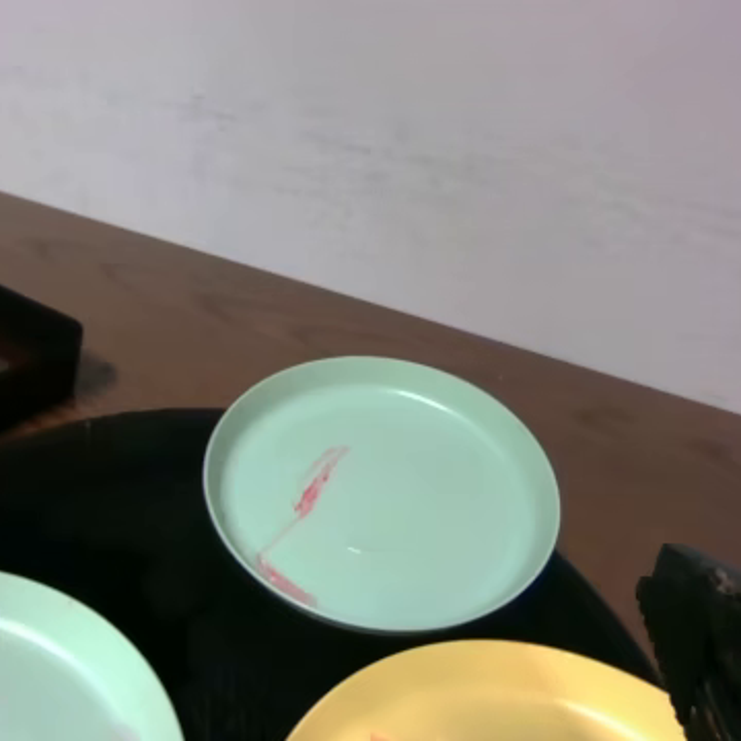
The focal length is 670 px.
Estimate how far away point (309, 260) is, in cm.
64.5
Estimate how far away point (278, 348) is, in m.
0.533
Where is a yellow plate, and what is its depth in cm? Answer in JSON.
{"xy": [490, 698], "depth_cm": 27.1}
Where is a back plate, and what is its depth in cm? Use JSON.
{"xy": [381, 490], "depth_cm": 36.4}
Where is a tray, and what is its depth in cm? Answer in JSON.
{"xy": [140, 538], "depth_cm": 32.8}
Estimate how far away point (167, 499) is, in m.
0.352
